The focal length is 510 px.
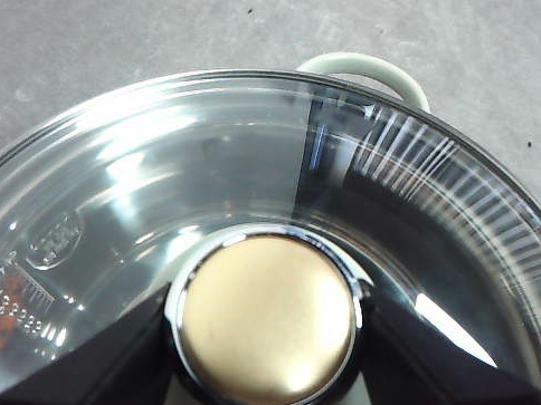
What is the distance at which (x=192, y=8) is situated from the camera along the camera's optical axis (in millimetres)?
424

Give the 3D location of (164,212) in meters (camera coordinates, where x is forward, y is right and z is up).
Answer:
(0.215, -0.045, -0.004)

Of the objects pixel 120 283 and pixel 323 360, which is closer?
pixel 323 360

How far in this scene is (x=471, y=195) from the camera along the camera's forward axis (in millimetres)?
199

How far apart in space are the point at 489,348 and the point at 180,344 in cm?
14.0

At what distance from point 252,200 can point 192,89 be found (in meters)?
0.053

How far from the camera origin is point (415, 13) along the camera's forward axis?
43.3cm

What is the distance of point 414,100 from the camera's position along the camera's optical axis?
9.30 inches

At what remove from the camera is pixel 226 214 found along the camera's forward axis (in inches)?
8.63

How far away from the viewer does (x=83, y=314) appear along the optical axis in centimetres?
19.7

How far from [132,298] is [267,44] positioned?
0.270 m

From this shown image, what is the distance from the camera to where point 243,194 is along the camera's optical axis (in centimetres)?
21.9

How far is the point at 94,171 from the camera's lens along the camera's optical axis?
0.660ft

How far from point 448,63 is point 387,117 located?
23.6cm

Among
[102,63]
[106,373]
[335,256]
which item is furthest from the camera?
[102,63]

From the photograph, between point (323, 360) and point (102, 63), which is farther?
point (102, 63)

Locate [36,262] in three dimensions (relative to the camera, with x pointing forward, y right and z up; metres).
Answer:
(0.188, -0.087, -0.022)
